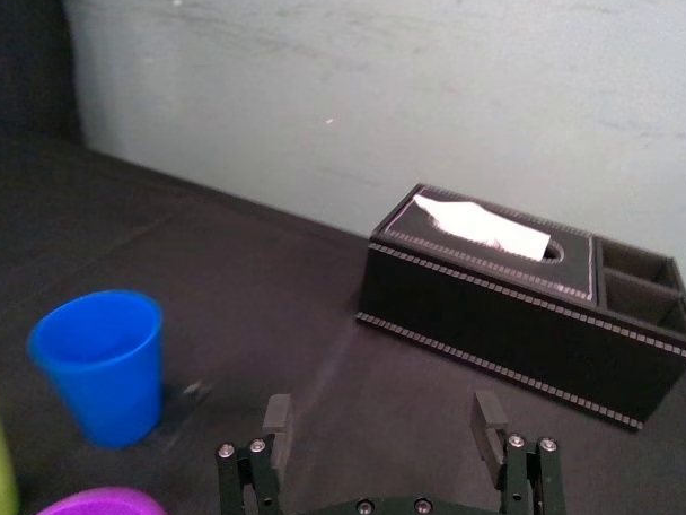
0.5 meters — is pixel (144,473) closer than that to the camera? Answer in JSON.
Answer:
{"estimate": true}
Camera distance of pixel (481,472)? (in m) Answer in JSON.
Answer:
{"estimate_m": 0.291}
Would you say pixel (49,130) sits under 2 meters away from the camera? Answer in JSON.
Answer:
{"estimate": true}
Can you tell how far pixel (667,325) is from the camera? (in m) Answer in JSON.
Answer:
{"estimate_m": 0.328}
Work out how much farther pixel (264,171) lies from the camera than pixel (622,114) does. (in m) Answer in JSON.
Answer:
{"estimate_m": 0.294}
